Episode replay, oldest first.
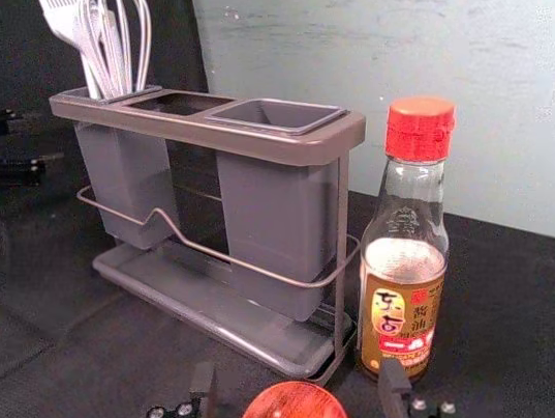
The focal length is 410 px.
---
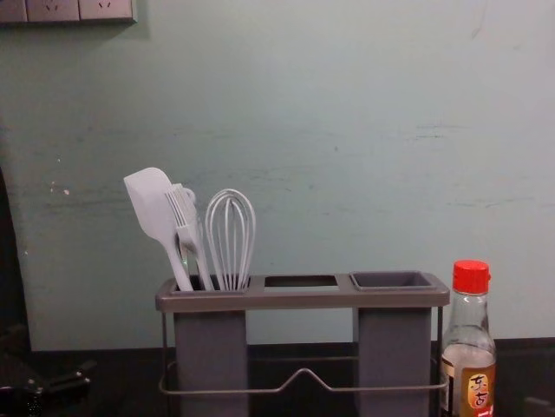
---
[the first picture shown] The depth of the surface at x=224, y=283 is 337 millimeters.
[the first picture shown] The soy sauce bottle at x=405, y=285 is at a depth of 213 millimeters.
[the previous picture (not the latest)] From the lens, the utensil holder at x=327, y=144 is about 188 millimeters away.
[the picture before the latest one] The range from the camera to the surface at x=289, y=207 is 213 millimeters.
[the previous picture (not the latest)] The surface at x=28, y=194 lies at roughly 551 millimeters from the camera.
